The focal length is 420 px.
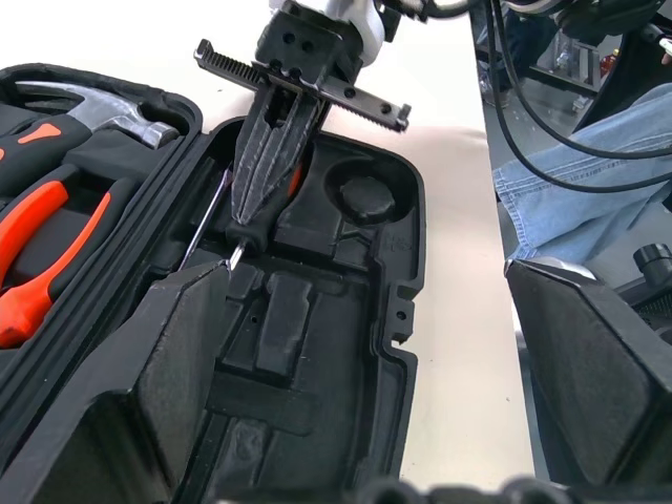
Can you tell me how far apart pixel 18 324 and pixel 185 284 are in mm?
142

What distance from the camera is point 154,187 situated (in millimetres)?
222

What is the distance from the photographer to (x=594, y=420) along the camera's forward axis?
0.07 metres

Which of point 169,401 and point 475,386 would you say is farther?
point 475,386

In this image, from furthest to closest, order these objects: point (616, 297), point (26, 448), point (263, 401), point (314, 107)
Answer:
1. point (314, 107)
2. point (263, 401)
3. point (616, 297)
4. point (26, 448)

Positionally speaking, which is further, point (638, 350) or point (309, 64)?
point (309, 64)

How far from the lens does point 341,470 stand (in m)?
0.17

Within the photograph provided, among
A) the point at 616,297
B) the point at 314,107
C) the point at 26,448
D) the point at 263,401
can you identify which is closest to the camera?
the point at 26,448

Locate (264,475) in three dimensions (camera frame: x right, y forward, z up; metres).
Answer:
(-0.029, 0.168, -0.090)

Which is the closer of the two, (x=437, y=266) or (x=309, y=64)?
(x=309, y=64)

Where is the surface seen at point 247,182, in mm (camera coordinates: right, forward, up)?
(-46, 220, 37)

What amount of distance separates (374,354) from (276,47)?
0.16 metres

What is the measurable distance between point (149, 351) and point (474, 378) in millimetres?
191

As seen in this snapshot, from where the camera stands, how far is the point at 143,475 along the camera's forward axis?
0.06 metres

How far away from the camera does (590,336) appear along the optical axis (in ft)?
0.23

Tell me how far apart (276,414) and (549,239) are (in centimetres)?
76.2

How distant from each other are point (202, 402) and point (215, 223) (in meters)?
0.16

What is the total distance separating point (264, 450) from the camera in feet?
0.54

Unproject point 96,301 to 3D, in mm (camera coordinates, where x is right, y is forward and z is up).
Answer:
(-103, 179, -21)

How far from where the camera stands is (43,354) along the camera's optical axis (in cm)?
16.3

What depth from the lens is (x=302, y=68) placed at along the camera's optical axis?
0.694 ft

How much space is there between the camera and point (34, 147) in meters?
0.23

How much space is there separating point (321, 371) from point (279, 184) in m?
0.10
